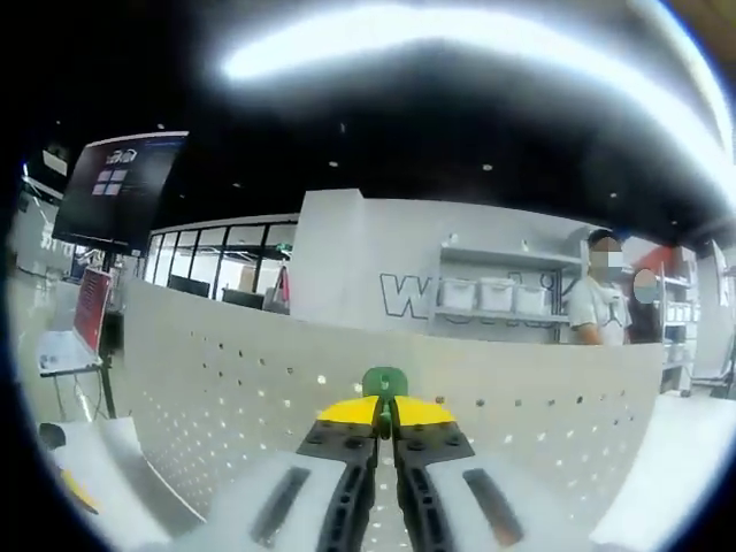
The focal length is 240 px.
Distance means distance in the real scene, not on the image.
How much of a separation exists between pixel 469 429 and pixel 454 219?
2791 mm

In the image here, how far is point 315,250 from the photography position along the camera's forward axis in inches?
108.30

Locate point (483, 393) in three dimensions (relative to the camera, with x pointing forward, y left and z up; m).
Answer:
(0.130, -0.063, -0.069)

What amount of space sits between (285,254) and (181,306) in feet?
11.89

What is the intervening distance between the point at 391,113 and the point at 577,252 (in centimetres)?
229.2

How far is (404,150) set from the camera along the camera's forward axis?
2.17 m

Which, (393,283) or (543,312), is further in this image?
(393,283)

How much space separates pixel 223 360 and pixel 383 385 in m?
0.15

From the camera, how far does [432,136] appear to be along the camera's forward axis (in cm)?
193.8

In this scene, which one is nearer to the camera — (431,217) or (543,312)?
(543,312)

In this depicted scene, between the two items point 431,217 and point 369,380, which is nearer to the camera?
point 369,380

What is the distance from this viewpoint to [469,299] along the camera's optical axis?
1.98 metres

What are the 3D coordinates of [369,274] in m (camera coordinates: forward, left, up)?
(2.740, 0.135, 0.083)

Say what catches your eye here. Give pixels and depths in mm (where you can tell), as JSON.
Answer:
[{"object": "screen", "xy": [116, 189]}, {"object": "person", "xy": [598, 317]}, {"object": "green hook", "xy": [383, 382], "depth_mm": 124}, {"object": "mounting plate", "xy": [230, 392], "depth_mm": 165}]

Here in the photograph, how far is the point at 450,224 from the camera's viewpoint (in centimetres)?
267.3

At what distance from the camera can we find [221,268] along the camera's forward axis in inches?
151.00

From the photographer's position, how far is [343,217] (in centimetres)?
278.8

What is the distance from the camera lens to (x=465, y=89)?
4.490 ft
